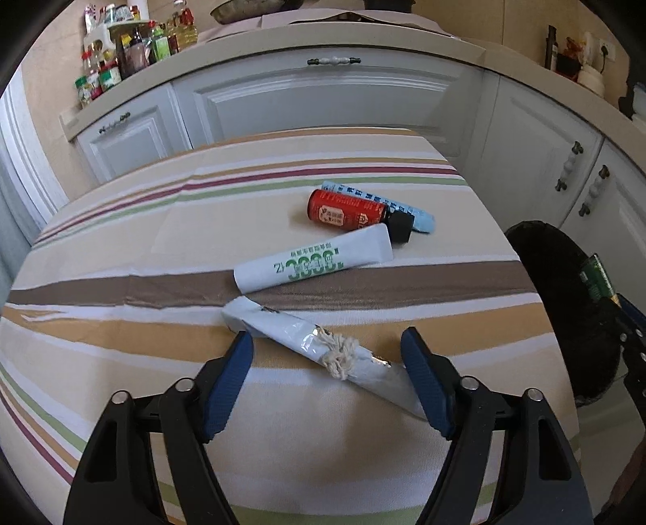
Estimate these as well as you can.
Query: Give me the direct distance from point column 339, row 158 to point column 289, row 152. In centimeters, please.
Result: It's about 6 cm.
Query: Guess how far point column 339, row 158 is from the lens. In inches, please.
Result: 9 in, roughly.
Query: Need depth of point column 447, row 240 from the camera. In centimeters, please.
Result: 16 cm.
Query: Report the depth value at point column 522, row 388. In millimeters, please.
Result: Approximately 95 mm.
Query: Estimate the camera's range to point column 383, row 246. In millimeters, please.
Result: 152 mm from the camera.
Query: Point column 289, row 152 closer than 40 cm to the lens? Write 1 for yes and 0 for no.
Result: 1
